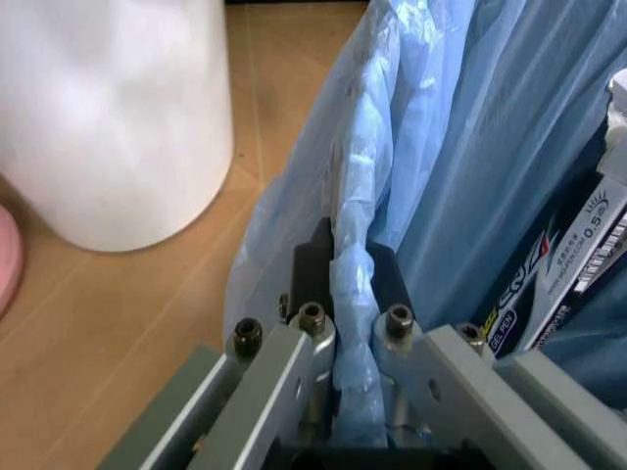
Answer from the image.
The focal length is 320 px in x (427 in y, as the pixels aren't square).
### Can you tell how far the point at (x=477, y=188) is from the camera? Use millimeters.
189 millimeters

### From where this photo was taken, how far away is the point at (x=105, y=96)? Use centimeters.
32.8 centimeters

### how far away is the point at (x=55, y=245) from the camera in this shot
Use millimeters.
499 millimeters

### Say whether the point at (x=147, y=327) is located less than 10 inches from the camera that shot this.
No

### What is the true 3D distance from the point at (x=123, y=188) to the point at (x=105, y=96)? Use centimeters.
11.4 centimeters

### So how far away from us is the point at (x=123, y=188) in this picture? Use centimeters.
41.8 centimeters

